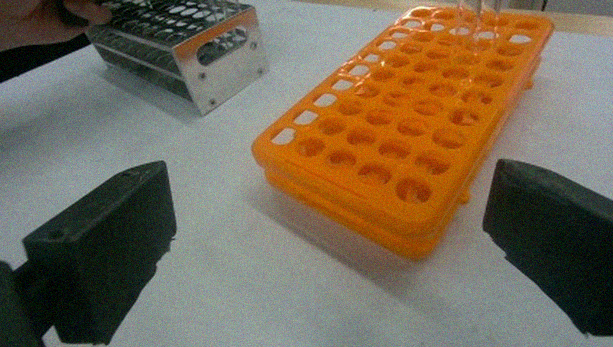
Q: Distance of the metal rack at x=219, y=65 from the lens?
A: About 0.315 m.
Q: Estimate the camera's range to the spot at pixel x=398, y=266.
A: About 0.183 m.
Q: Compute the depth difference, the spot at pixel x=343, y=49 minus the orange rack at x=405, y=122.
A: About 0.181 m.
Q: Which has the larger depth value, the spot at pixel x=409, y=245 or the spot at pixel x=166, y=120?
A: The spot at pixel x=166, y=120.
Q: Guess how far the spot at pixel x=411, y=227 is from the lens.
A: About 0.148 m.
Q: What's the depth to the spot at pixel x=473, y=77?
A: About 0.216 m.
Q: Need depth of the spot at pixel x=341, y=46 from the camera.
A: About 0.383 m.
